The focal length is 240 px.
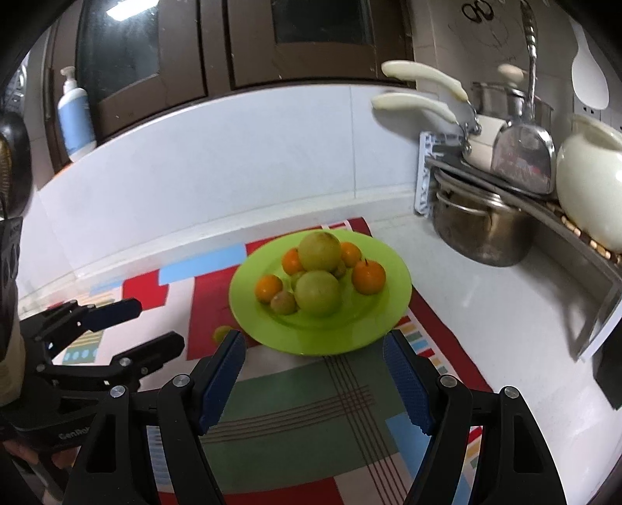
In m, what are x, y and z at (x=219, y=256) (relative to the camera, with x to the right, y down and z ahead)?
(-0.152, -0.018, 0.361)

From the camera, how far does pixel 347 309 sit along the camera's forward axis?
0.862 feet

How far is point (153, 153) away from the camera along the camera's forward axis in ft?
0.863

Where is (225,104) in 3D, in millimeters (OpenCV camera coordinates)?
(-123, -226, 260)

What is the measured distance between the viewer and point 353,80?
13.21 inches

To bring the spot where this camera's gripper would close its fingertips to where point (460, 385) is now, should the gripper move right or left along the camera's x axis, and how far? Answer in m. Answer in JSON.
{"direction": "right", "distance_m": 0.052}

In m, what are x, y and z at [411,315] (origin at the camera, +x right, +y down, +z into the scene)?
(0.109, 0.055, 0.252)

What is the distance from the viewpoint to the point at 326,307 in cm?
23.7

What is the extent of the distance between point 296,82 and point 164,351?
0.418 m

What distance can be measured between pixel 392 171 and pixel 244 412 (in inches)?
16.74

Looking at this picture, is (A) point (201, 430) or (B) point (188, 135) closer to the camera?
(A) point (201, 430)

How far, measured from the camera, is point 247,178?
1.100ft

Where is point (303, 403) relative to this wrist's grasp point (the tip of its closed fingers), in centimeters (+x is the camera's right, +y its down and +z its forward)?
(-1.0, 8.2, 5.6)

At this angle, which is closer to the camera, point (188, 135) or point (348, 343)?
point (348, 343)

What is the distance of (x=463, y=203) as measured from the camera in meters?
0.285

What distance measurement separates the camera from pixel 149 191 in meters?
0.293

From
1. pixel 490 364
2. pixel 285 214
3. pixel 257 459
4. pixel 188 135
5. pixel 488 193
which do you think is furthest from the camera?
pixel 285 214

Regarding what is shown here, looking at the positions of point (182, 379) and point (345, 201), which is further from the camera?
point (345, 201)

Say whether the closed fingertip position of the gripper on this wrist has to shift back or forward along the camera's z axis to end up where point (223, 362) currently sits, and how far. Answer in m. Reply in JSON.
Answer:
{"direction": "back", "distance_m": 0.042}

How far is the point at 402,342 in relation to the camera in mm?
99

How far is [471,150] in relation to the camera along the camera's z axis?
0.876 ft

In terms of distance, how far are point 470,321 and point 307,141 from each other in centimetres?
33.2

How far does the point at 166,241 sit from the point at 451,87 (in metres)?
0.501

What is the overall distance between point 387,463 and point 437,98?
536 mm

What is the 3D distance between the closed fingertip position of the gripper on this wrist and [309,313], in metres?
0.116

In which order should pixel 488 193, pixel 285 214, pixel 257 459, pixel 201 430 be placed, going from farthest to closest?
pixel 285 214 > pixel 488 193 > pixel 257 459 > pixel 201 430

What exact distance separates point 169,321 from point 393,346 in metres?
0.289
